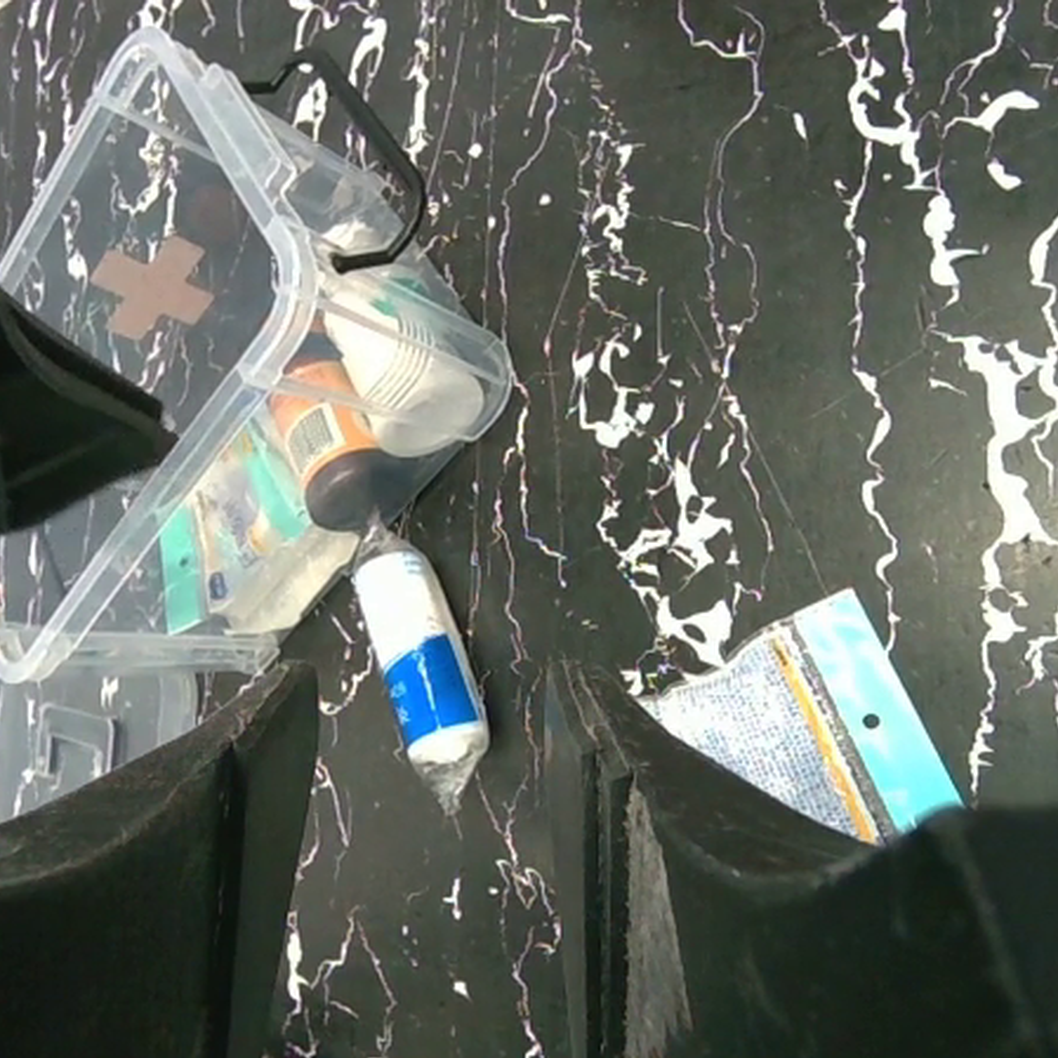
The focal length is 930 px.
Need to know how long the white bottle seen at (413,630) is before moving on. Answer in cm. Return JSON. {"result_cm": 10.7}
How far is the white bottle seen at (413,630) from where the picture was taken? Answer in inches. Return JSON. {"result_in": 14.1}
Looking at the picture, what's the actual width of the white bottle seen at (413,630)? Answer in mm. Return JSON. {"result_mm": 32}
